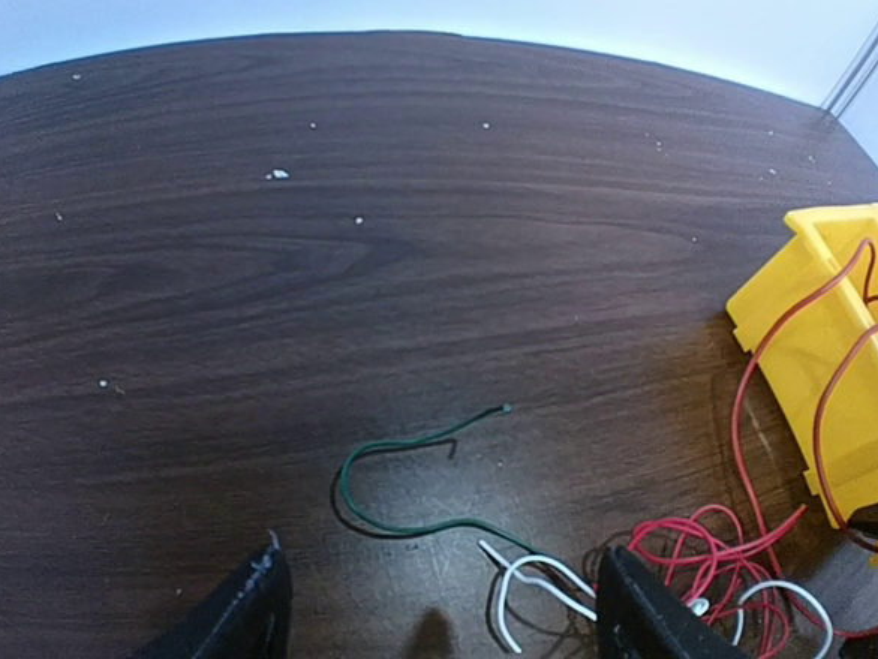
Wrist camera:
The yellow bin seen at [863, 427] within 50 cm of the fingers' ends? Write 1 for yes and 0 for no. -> 1
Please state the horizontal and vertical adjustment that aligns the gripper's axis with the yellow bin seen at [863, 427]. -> 19.9 cm to the right and 3.4 cm down
